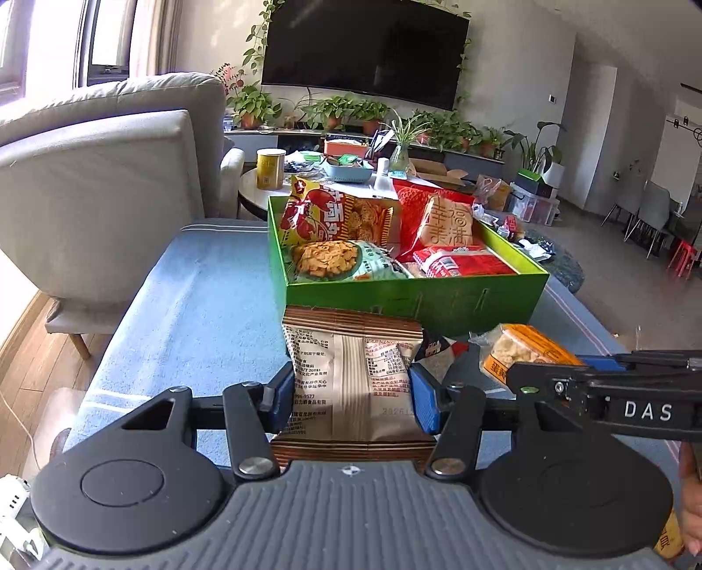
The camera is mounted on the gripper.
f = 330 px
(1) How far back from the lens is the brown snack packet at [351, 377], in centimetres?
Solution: That's 13.5 cm.
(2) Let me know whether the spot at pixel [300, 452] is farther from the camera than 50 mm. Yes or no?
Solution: Yes
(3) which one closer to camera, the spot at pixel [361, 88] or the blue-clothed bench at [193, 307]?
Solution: It's the blue-clothed bench at [193, 307].
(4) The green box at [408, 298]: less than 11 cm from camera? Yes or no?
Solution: No
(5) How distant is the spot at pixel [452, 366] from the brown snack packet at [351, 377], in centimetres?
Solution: Around 16.9 cm.
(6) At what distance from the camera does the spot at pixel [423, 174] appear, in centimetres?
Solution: That's 219.5 cm.
